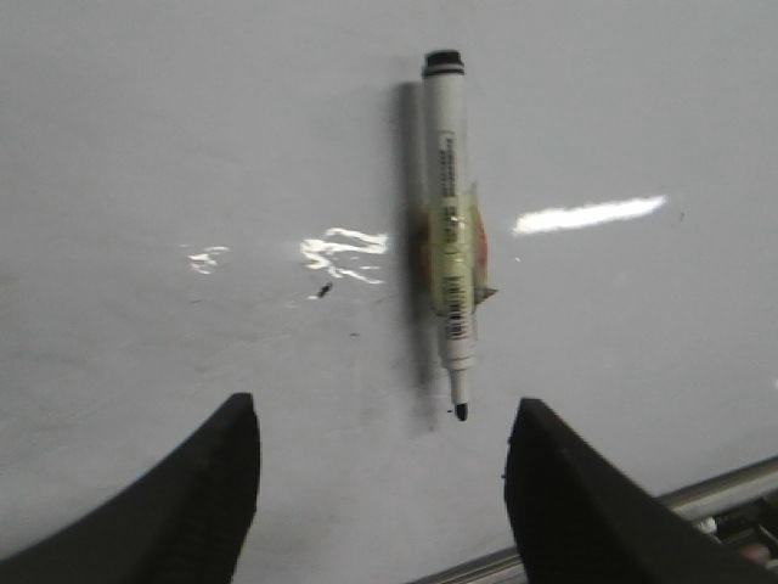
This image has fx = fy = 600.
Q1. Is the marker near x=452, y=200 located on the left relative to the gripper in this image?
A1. no

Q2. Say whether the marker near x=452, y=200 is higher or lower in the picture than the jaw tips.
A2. higher

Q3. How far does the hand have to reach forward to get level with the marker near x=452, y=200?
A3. 11.6 centimetres

